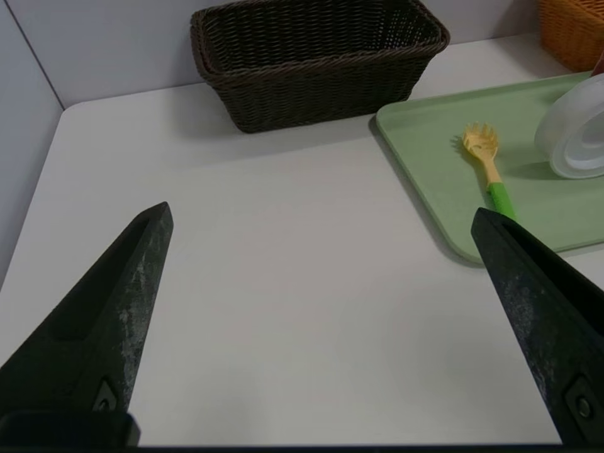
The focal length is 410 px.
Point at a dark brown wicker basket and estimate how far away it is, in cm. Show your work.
Location: (307, 61)
Edges: (200, 73), (449, 35)
Apparent size = √((449 − 200)² + (73 − 35)²) = 252 px
Actual size ≈ 28.8 cm
Distance from the camera = focal length × actual size ÷ apparent size = 410 × 28.8 ÷ 252 = 46.9 cm
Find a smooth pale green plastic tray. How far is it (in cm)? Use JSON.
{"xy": [578, 212], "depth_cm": 40.1}
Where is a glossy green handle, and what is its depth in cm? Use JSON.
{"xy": [497, 189], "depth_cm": 41.1}
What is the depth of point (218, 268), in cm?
38.9
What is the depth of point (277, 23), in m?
0.574
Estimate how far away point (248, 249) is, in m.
0.401
